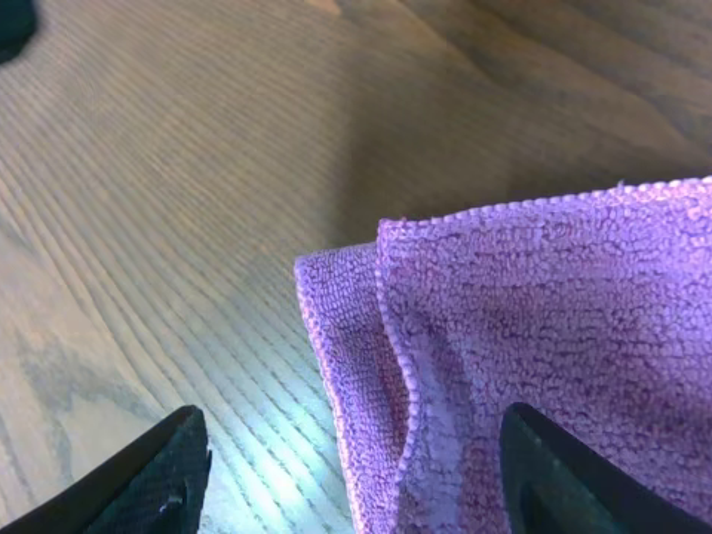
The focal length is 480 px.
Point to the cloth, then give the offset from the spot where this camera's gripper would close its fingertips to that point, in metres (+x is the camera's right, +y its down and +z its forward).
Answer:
[589,321], offset (0.058, -0.021, 0.021)

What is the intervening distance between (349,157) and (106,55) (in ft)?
0.559

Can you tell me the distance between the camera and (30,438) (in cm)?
22.4

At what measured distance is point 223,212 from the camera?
207mm

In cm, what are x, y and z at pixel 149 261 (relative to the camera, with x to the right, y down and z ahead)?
(-9.4, -0.2, 21.7)

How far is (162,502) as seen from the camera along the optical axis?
3.04 inches

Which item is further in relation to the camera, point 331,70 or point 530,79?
point 331,70

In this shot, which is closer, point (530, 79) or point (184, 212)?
point (530, 79)

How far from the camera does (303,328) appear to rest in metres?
0.181

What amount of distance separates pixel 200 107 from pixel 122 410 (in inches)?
5.57

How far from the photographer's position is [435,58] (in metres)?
0.184

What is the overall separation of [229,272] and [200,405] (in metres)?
0.055

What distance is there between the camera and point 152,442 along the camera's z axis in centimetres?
7.8

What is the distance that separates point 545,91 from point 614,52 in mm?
24

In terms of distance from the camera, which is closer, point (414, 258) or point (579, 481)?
point (579, 481)

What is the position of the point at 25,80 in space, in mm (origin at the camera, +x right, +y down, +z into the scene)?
(-201, -113, 285)

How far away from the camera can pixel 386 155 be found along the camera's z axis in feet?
0.600

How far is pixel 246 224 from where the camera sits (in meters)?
0.201
